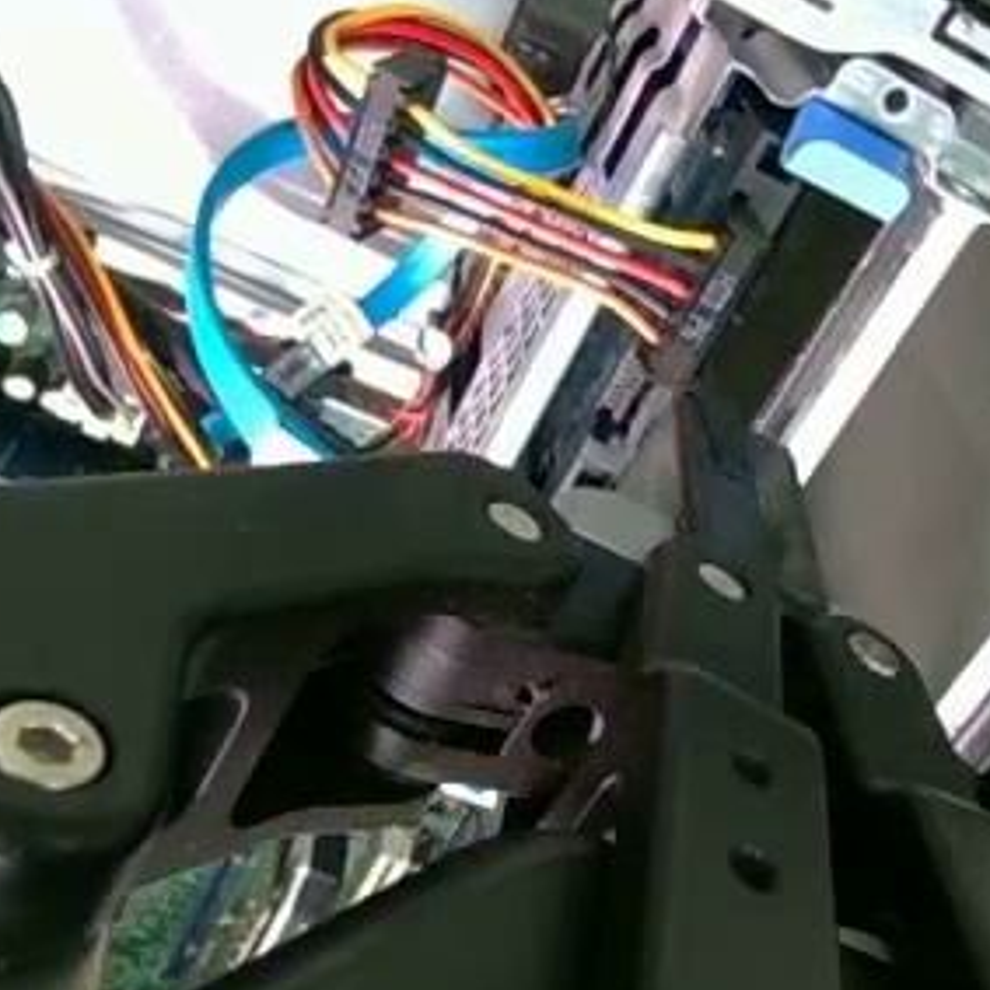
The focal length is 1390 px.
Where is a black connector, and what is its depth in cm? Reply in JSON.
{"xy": [400, 82], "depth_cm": 17.5}
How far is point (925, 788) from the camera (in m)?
0.11
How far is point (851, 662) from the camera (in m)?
0.13
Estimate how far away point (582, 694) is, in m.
0.12
